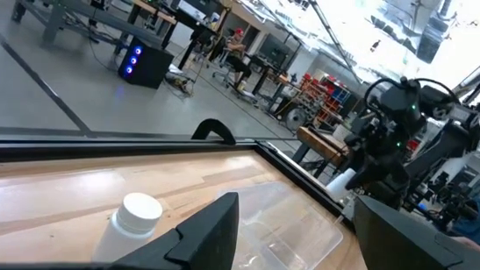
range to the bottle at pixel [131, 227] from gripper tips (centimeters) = 19.9
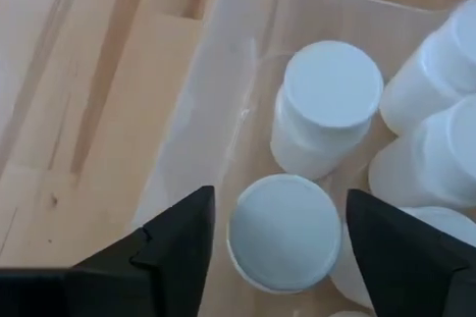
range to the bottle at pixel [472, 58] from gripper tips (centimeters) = 8.9
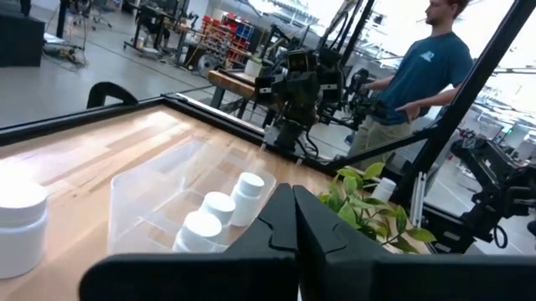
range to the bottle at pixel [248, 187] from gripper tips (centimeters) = 26.2
